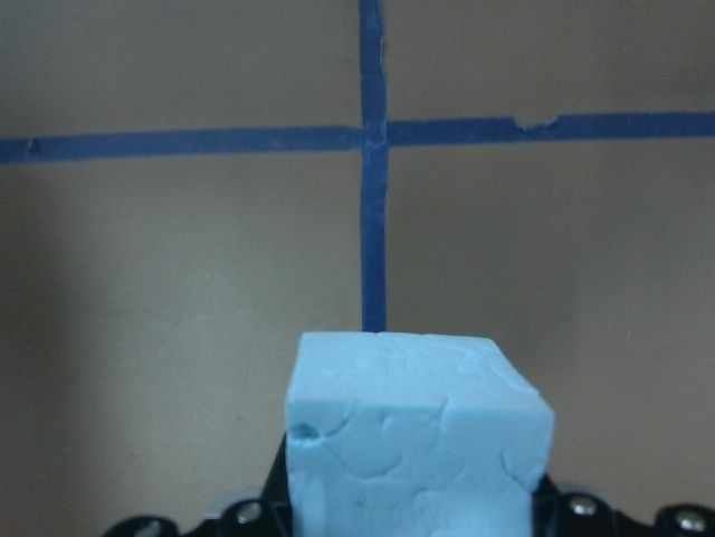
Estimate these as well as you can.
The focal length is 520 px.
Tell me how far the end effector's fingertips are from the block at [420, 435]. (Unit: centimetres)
approx. 4.8 cm

